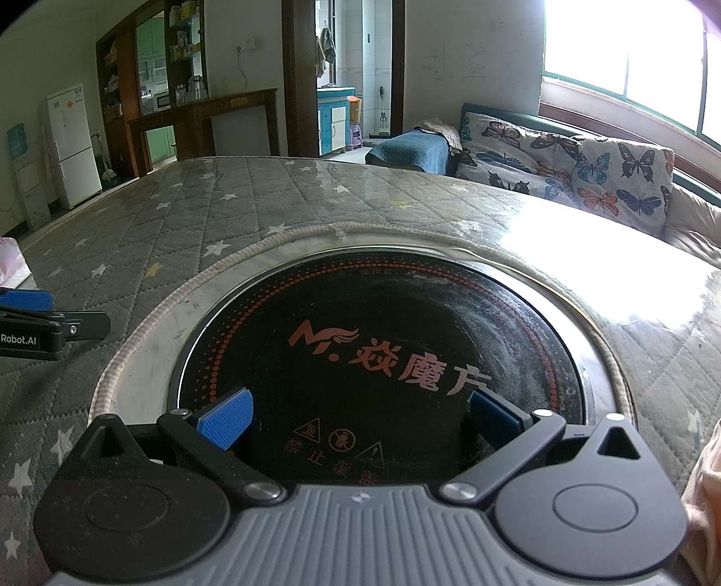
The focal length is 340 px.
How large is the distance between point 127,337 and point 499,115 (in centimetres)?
185.3

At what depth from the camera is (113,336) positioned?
0.19m

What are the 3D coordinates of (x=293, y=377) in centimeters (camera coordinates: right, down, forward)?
(-3.5, 3.3, 17.0)

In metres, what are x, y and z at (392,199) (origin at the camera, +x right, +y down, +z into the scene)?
(0.034, -0.123, 0.351)

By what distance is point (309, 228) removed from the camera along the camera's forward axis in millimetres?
293

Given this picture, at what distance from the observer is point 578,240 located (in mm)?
290

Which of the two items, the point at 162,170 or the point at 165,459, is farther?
the point at 162,170

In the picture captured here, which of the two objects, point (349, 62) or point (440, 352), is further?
point (349, 62)

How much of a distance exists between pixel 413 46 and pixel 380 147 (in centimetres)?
99.0

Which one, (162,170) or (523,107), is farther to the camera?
(523,107)

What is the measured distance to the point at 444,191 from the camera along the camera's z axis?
375 millimetres

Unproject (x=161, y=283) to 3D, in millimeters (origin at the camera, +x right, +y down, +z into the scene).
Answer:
(-159, -24, 234)

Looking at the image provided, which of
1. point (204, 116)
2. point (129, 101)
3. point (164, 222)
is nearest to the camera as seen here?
point (164, 222)

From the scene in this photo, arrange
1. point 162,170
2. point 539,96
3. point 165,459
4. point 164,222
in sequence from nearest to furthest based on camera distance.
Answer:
point 165,459, point 164,222, point 162,170, point 539,96

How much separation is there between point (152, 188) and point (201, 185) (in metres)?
0.12

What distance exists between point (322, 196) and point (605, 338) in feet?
1.02

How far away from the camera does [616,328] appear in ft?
0.62

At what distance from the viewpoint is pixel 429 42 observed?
1.40m

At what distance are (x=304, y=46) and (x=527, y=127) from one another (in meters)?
1.61

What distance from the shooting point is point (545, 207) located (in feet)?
1.18

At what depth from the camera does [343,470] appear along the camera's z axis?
0.427ft

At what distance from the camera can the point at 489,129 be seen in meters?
1.38

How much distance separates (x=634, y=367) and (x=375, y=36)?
15.238ft
